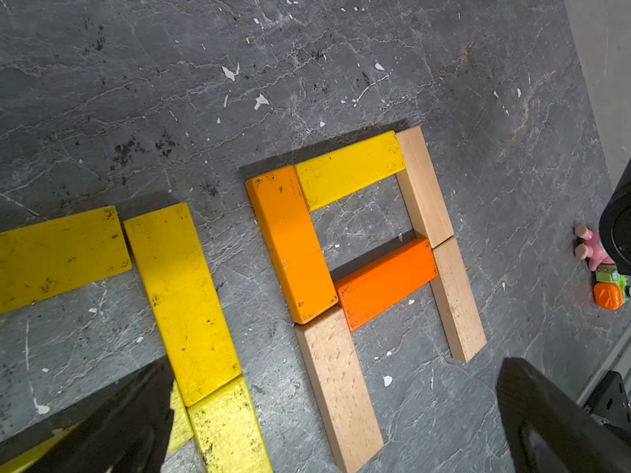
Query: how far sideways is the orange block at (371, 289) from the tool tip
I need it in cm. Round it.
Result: Right: 2 centimeters
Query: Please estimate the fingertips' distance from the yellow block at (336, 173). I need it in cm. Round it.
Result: ~15 centimeters
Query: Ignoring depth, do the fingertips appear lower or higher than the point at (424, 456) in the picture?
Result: Higher
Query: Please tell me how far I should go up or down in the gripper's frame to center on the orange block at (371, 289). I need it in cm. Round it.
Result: Down: 7 centimeters
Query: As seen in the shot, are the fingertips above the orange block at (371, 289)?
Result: No
